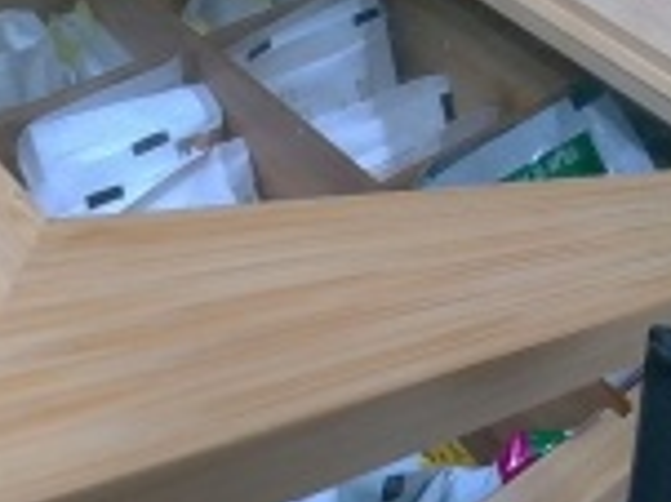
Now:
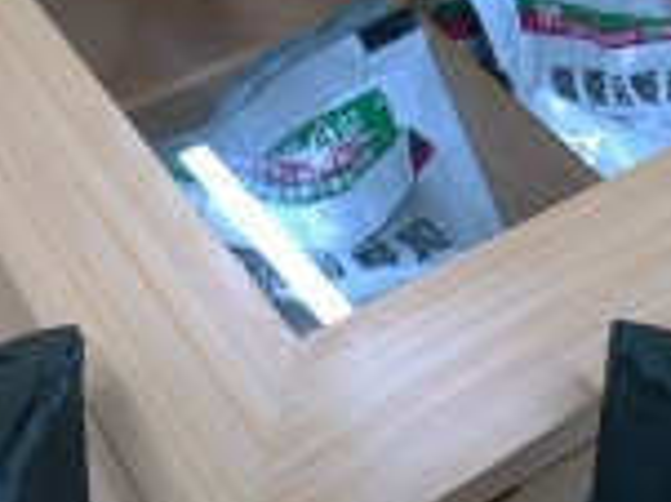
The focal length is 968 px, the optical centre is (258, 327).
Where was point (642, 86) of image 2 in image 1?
hidden
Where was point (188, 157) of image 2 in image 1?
out of view
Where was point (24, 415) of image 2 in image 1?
on the gripper
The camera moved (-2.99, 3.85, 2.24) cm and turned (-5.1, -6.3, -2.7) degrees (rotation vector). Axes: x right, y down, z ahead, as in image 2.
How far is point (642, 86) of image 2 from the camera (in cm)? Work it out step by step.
Same point in image 1: hidden, so can't triangulate
Depth by eye ≈ 18.0 cm
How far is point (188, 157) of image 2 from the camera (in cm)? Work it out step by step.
Same point in image 1: out of view, so can't triangulate
Depth by eye ≈ 14.7 cm
